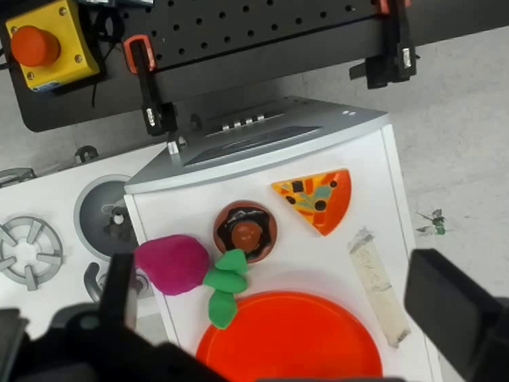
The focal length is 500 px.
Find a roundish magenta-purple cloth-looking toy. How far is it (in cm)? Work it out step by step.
Pixel: (173, 259)
Edge pixels: (144, 272), (208, 255)
Size in pixels = sqrt((208 - 144)^2 + (272 - 255)^2) = 66 px
Actual size: about 6.1 cm
Depth = focal length * actual size / size in pixels = 500 * 6.1 / 66 = 46.2 cm
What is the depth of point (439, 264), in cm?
14.6
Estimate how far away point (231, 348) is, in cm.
50.8
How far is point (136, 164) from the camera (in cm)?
87.0
